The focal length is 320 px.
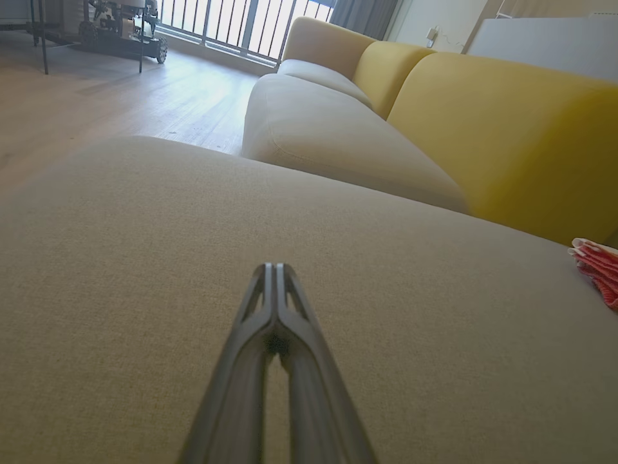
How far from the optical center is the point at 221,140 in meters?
1.639

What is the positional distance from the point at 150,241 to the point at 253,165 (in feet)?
0.813

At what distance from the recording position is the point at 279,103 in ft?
3.388

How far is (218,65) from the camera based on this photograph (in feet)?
11.161

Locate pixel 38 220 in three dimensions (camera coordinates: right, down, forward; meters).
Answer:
(-0.241, -0.011, 0.251)

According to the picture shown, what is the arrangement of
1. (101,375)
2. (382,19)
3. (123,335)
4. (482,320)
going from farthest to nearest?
(382,19)
(482,320)
(123,335)
(101,375)

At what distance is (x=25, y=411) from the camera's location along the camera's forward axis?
14.4 cm

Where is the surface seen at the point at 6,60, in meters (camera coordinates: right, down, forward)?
(-1.764, -1.017, 1.619)

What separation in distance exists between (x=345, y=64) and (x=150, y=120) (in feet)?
6.226

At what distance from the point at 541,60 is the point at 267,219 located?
1.492 m

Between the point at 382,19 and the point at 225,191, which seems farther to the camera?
the point at 382,19

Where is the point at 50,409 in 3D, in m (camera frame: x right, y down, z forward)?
(-0.141, 0.097, 0.149)

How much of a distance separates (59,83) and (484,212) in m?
2.089

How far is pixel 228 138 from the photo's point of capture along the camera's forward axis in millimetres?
1702

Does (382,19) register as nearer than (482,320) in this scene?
No

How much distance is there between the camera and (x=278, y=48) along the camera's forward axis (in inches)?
148.41

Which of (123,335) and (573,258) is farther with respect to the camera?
(573,258)

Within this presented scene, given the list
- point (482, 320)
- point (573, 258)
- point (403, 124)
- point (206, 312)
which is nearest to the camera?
point (206, 312)

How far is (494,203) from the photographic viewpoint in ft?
2.827

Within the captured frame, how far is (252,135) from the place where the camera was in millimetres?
960

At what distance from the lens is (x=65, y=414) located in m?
0.150

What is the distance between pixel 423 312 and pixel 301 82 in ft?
4.638

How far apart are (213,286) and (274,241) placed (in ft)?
0.298
